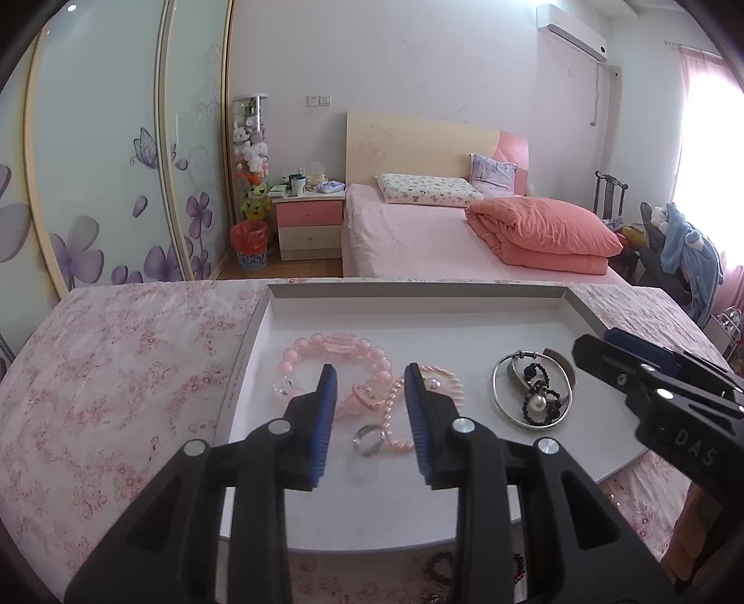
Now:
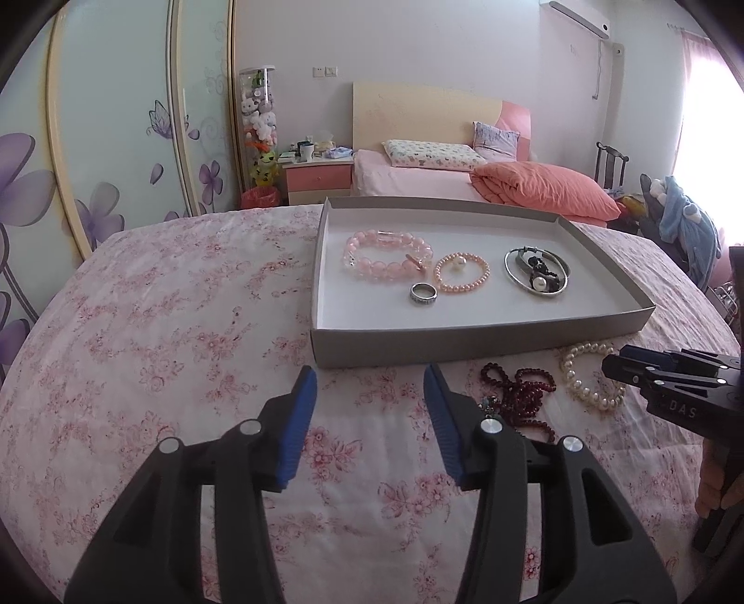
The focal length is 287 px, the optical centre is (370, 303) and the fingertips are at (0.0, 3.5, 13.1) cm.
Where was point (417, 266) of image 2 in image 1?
[364, 404]
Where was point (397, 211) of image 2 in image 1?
[357, 301]
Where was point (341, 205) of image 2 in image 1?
[286, 293]
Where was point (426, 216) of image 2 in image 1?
[394, 304]
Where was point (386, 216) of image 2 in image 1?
[341, 308]
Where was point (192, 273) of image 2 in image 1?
[121, 373]
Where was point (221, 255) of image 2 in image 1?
[152, 352]
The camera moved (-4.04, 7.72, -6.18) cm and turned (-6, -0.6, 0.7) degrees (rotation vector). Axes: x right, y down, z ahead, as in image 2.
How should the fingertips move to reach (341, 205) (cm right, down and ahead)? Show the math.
Match in image 1: (286, 293)
Lens distortion: too large to triangulate
Estimated depth: about 30.9 cm
Right of the camera: about -3.4 cm
Down from the camera: about -11.1 cm
From the fingertips = (right, down, depth) - fingertips = (-3.4, -11.1, 30.9) - (0.0, 3.5, 13.1) = (-3.4, -14.6, 17.8) cm
Would closing now pinch that exact spot? no
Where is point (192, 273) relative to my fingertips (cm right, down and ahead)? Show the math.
Match in image 1: (121, 373)
Lens distortion: too large to triangulate
Estimated depth: about 24.7 cm
Right of the camera: about -18.0 cm
Down from the camera: about -3.0 cm
From the fingertips = (right, down, depth) - fingertips = (-18.0, -3.0, 24.7) - (0.0, 3.5, 13.1) = (-18.0, -6.5, 11.6) cm
Would closing now pinch that exact spot? no
